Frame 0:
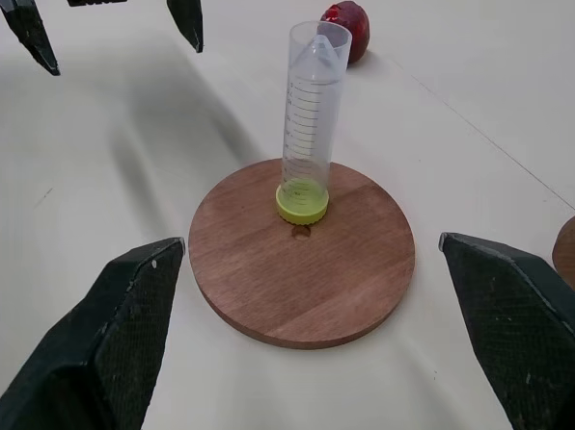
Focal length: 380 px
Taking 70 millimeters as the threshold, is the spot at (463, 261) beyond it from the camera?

yes

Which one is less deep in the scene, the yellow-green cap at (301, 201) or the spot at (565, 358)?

spot at (565, 358)

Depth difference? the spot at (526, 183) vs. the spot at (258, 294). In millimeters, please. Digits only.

88

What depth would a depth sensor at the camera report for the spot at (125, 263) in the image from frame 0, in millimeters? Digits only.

76

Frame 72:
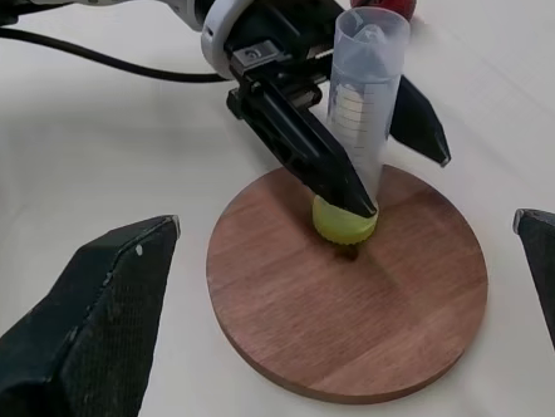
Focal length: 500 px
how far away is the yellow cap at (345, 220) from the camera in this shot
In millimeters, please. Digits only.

244

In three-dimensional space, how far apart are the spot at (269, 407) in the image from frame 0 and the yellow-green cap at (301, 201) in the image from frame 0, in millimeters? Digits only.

115

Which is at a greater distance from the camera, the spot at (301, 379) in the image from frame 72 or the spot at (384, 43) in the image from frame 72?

spot at (301, 379) in the image from frame 72

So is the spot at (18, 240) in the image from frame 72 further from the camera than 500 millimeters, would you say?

no

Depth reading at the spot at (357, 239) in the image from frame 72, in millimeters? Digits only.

254

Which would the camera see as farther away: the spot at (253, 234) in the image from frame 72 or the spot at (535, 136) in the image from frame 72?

spot at (535, 136) in the image from frame 72

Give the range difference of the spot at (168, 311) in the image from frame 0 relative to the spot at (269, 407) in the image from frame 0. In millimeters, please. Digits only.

-102

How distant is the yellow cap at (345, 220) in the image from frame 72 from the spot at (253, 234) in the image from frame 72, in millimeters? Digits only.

52

